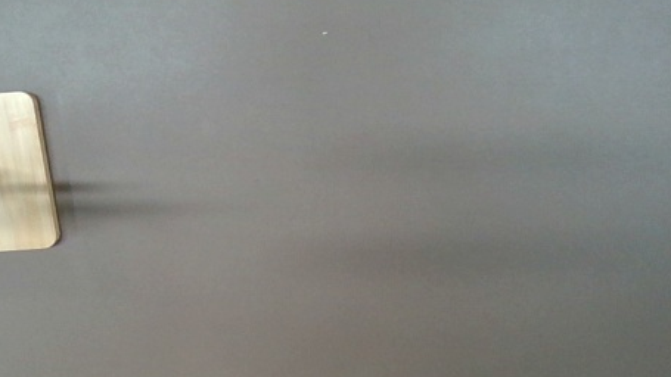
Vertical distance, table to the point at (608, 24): 0.0 in.
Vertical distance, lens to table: 23.2 in.
